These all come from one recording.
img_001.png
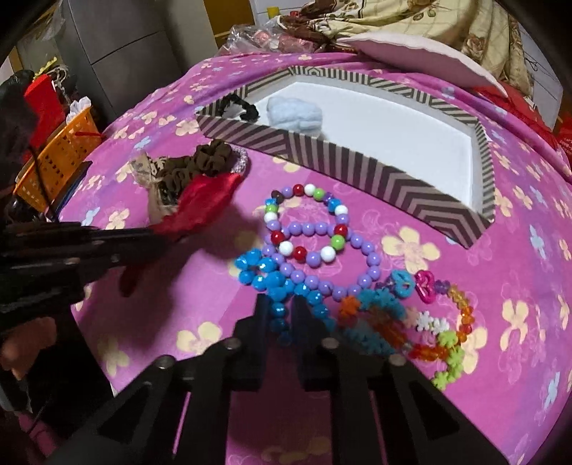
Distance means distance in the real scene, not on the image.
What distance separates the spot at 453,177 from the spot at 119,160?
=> 0.484 m
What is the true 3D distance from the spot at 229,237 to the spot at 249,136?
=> 0.111 m
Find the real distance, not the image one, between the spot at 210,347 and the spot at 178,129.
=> 0.324 m
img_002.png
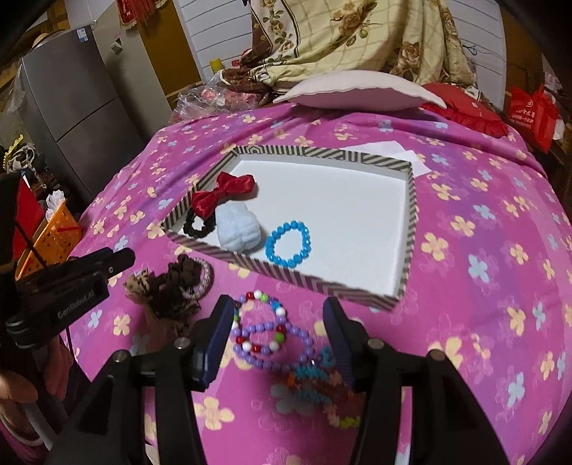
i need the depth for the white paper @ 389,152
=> 0.349 m
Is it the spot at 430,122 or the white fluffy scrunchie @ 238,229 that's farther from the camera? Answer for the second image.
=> the spot at 430,122
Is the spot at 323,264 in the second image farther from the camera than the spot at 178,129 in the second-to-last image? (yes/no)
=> no
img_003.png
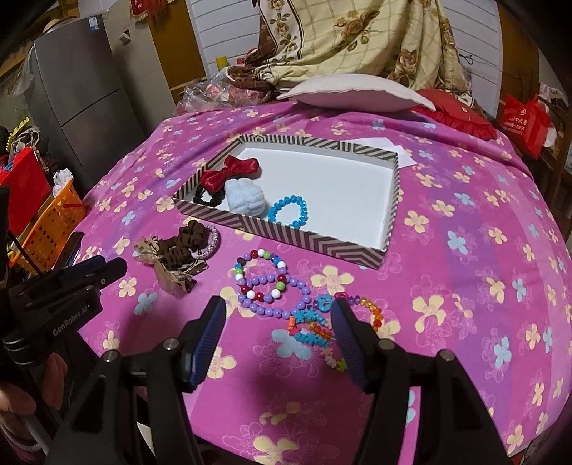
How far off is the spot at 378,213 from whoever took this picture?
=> 0.283 m
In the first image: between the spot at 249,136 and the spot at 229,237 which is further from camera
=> the spot at 249,136
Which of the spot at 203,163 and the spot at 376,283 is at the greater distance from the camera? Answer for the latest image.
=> the spot at 203,163
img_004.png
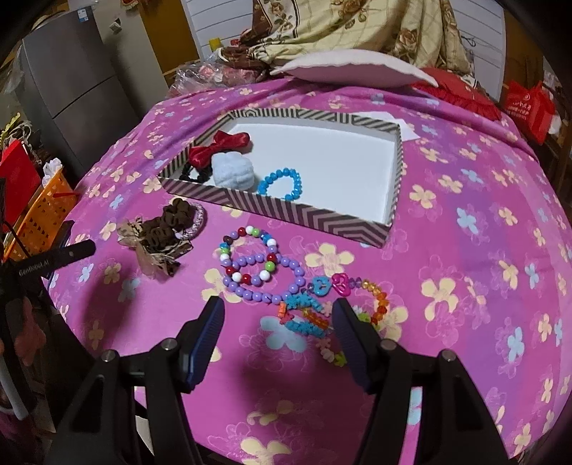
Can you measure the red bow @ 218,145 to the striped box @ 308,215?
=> 0.219 m
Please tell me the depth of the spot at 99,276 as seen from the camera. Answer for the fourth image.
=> 0.254 m
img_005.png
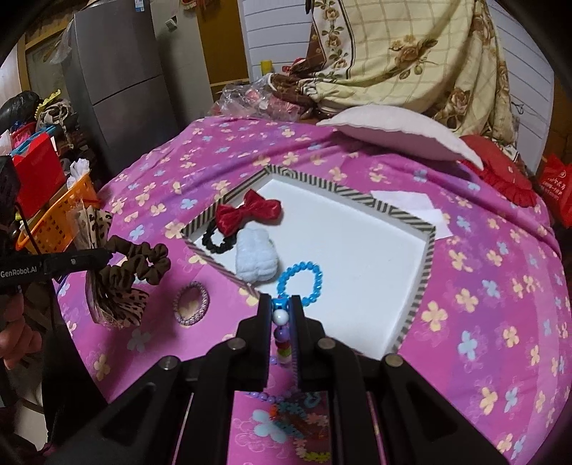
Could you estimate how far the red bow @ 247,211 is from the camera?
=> 0.347 m
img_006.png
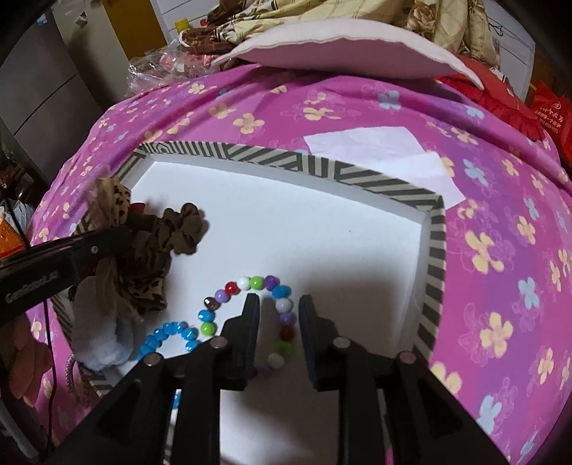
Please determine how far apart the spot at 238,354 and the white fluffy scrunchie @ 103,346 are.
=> 0.111 m
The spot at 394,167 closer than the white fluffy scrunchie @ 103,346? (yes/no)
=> no
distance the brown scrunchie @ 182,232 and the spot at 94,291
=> 0.090 m
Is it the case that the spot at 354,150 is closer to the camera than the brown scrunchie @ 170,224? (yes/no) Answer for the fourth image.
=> no
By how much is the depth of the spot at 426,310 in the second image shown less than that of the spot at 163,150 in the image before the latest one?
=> 0.481 m
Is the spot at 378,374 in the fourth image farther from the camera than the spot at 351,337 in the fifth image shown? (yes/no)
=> no
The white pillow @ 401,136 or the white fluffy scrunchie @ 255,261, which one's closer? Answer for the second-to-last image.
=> the white fluffy scrunchie
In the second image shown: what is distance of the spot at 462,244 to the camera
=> 0.208 m
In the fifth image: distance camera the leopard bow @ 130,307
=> 0.181 m
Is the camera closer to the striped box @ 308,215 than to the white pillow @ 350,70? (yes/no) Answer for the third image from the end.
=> yes
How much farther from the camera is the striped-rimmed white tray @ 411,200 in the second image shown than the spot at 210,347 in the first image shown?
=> 0.162 m
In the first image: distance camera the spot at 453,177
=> 0.160 m
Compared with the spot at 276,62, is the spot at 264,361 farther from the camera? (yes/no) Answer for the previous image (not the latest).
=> no
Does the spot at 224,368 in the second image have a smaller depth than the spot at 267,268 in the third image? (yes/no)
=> yes
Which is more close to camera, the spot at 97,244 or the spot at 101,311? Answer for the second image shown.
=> the spot at 101,311
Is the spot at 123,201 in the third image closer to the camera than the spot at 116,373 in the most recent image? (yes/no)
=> no
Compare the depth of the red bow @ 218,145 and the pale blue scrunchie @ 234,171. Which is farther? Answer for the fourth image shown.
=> the red bow
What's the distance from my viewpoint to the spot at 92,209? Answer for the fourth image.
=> 0.367 m
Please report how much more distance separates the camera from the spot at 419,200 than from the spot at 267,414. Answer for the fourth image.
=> 0.091 m
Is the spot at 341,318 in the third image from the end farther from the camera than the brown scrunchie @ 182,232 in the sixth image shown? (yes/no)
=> no
